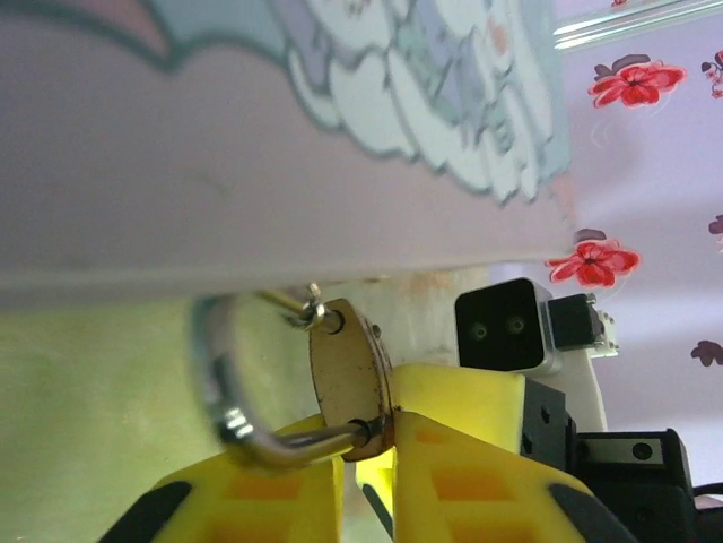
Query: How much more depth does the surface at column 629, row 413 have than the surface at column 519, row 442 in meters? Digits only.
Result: 0.462
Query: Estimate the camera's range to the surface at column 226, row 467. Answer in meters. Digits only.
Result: 0.068
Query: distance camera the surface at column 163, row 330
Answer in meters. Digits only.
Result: 0.118
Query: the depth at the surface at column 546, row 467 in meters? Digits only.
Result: 0.068
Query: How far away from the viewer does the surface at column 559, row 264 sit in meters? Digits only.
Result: 0.651
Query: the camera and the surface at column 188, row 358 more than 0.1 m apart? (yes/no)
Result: Yes.
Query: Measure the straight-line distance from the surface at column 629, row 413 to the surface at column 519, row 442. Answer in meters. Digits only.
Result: 0.575
